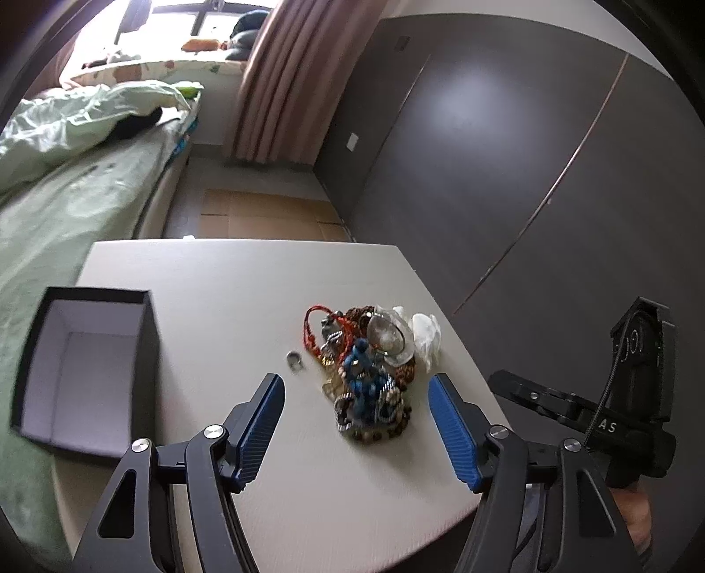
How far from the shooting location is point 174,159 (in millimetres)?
692

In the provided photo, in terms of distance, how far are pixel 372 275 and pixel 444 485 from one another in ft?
0.84

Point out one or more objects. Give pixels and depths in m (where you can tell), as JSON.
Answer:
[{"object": "white table", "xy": [212, 282], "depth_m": 0.245}, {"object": "small ring", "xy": [293, 357]}, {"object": "empty black box", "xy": [88, 366]}]

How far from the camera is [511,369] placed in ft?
1.89

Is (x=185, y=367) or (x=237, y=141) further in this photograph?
(x=237, y=141)

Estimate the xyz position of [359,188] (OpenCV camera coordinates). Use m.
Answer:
(0.024, -0.542, 1.164)

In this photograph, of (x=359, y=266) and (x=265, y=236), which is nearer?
(x=359, y=266)

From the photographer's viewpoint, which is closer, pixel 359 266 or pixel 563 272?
pixel 359 266

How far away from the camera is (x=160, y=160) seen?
49.0cm

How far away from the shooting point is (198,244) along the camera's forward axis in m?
0.27

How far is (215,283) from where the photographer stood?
9.69 inches

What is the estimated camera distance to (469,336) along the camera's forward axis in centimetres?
69.4

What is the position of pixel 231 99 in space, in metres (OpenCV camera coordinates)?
(-0.696, -1.171, 1.086)

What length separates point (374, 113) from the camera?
3.381ft

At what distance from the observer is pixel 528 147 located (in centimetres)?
48.2

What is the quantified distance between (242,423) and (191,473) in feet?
0.08

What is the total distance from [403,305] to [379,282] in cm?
4.3

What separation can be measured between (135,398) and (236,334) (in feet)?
0.39
